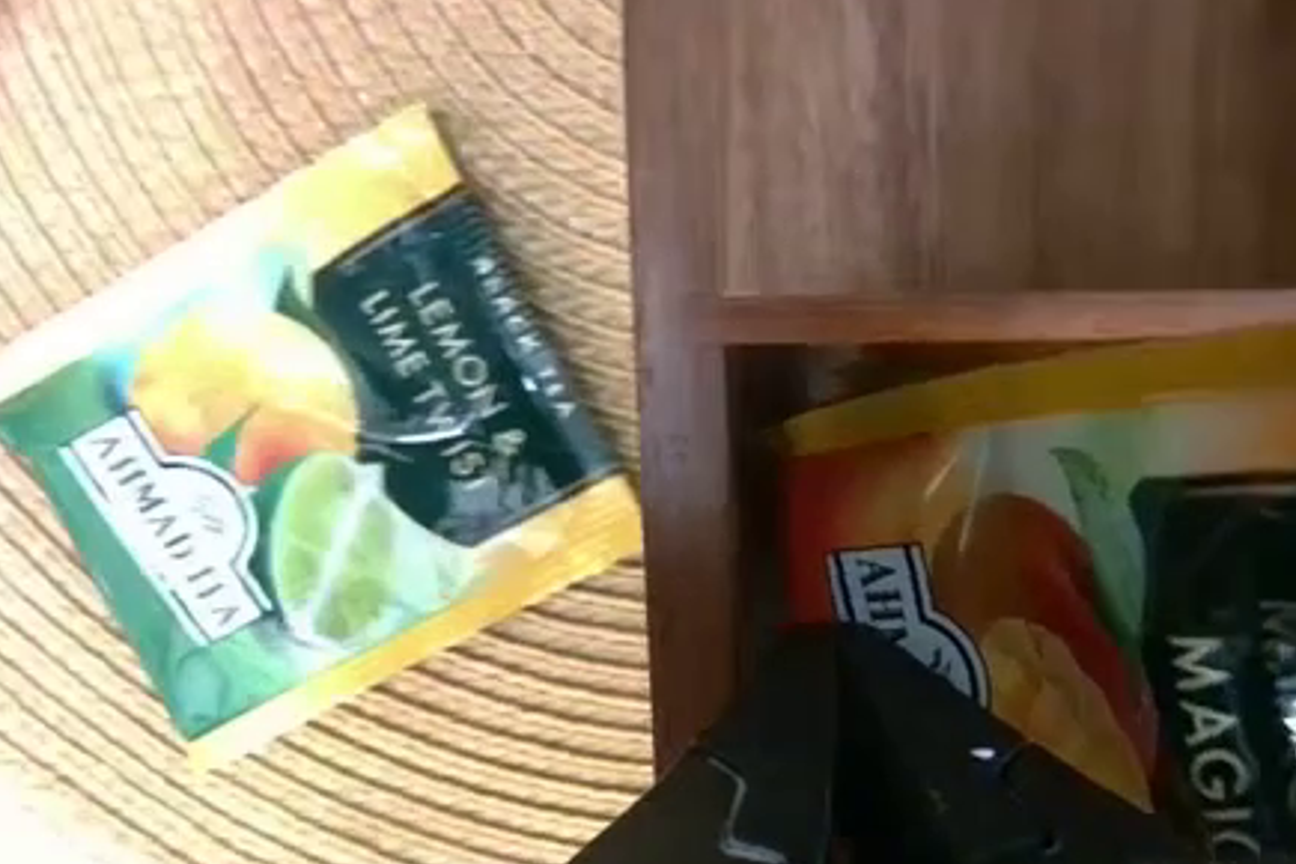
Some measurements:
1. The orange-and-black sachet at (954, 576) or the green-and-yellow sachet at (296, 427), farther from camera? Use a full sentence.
From the camera's viewpoint, the farther of the orange-and-black sachet at (954, 576) and the green-and-yellow sachet at (296, 427) is the green-and-yellow sachet.
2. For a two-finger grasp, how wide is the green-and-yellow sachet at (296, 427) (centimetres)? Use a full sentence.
The estimated width of the green-and-yellow sachet at (296, 427) is 7.5 cm.
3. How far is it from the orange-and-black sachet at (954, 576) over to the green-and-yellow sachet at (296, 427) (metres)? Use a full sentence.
The Euclidean distance from the orange-and-black sachet at (954, 576) to the green-and-yellow sachet at (296, 427) measures 0.093 m.
